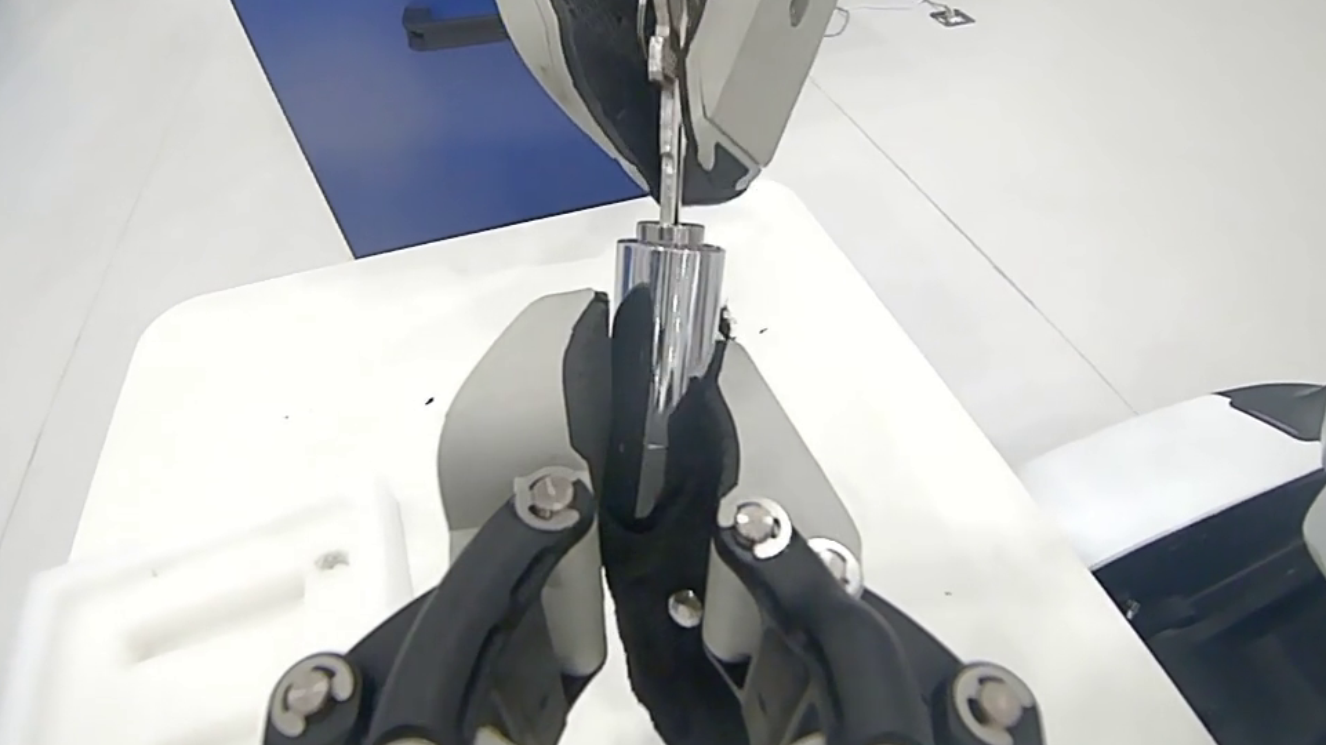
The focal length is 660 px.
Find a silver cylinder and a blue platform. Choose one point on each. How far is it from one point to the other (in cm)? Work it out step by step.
Silver cylinder: pixel (669, 261), depth ≈ 11.7 cm
Blue platform: pixel (418, 145), depth ≈ 62.2 cm
Gap in the image plane ≈ 29.0 cm
Depth gap = 62.2 − 11.7 = 50.5 cm
Distance = √(gap in the image plane² + depth gap²) = √(29.0² + 50.5²) = 58.2 cm
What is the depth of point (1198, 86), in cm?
193.9
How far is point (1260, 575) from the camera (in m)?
0.630
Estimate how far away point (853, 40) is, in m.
2.213
